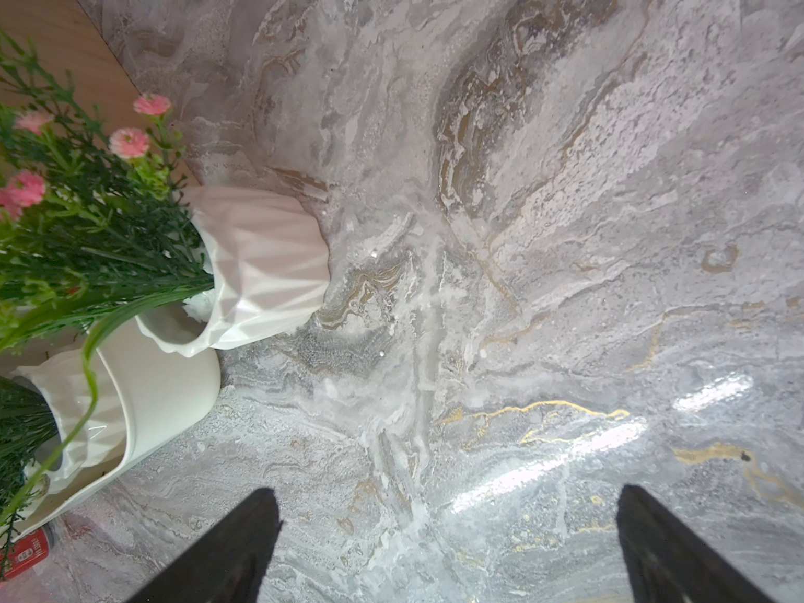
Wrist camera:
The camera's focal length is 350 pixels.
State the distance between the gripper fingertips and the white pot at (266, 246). 6.4 in
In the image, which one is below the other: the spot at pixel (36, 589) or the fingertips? the spot at pixel (36, 589)
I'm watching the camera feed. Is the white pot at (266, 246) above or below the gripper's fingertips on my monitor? above
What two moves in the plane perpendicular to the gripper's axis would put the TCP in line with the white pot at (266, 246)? left 3.9 in, up 1.1 in
